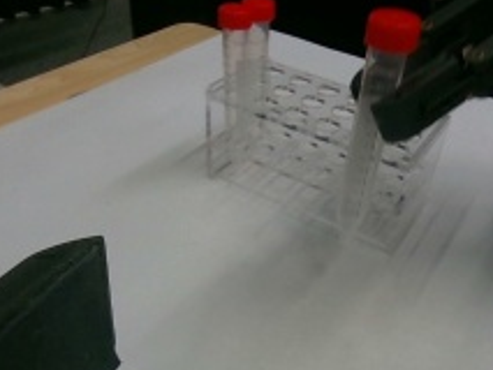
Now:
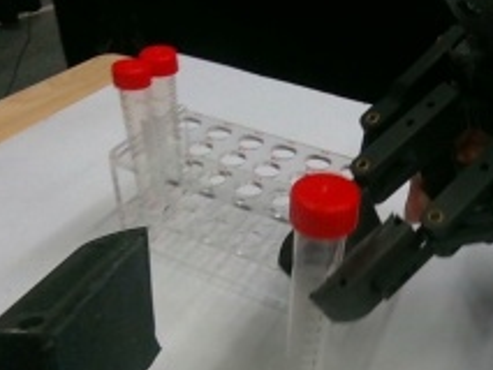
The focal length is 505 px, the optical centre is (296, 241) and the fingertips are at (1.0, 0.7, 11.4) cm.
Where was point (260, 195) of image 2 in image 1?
[337, 131]
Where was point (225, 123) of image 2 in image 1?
[305, 74]
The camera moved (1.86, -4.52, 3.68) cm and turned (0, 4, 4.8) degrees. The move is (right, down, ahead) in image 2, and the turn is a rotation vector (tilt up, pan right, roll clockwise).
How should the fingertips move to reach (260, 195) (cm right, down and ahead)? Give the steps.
Match in image 1: (337, 131)
Lens distortion: small
Corrected for the turn = (337, 131) rotated by (0, -4, -4.8) degrees = (292, 130)
Parallax in y = 130 - 195 = -65 px
Pixels from centre = 130 - 241 = -111 px
Depth = (focal length * move down - pixels from centre * move ahead) / parallax = (505 * (-4.52) - (-111) * 3.68) / (-65) = (-2282.6 - (-408.48)) / (-65) = -1874.12 / (-65) = 28.8 cm
Right of the camera = (x - centre x) * depth / focal length = (260 - 296) * 28.8 / 505 = -2.1 cm
Down from the camera = (y - centre y) * depth / focal length = (195 - 241) * 28.8 / 505 = -2.6 cm
Offset = (right, down, depth) - fingertips = (-2.1, -2.6, 28.8) - (1.0, 0.7, 11.4) = (-3.1, -3.3, 17.4) cm
Between the fingers? no
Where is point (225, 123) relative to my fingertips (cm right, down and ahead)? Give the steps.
Match in image 1: (305, 74)
Lens distortion: small
Corrected for the turn = (305, 74) rotated by (0, -4, -4.8) degrees = (256, 75)
Parallax in y = 75 - 123 = -48 px
Pixels from centre = 75 - 241 = -166 px
Depth = (focal length * move down - pixels from centre * move ahead) / parallax = (505 * (-4.52) - (-166) * 3.68) / (-48) = (-2282.6 - (-610.88)) / (-48) = -1671.72 / (-48) = 34.8 cm
Right of the camera = (x - centre x) * depth / focal length = (225 - 296) * 34.8 / 505 = -4.9 cm
Down from the camera = (y - centre y) * depth / focal length = (123 - 241) * 34.8 / 505 = -8.1 cm
Offset = (right, down, depth) - fingertips = (-4.9, -8.1, 34.8) - (1.0, 0.7, 11.4) = (-5.9, -8.8, 23.4) cm
Between the fingers? no
